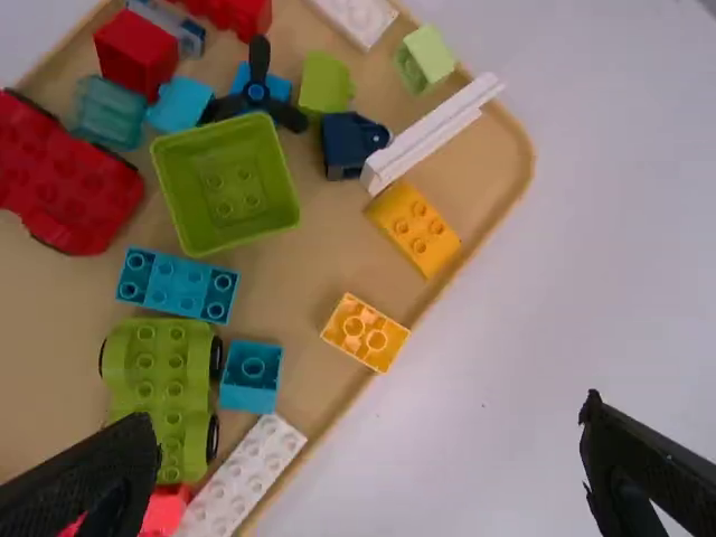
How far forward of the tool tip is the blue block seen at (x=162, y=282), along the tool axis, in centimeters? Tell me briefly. The blue block seen at (x=162, y=282): 14.8 centimetres.
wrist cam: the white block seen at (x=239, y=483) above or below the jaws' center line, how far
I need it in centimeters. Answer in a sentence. I'd say 16.0 centimetres down.
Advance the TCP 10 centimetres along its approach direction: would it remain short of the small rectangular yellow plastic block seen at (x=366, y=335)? Yes.
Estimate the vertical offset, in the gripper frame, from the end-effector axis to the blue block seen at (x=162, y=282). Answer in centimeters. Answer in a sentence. The up/down offset of the blue block seen at (x=162, y=282) from the tool axis, in the gripper frame, is 4.0 centimetres down.
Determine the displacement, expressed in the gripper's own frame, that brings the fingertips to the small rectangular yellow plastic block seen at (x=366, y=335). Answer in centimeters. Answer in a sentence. Move the gripper 0.1 centimetres left, 7.9 centimetres down and 15.4 centimetres forward.
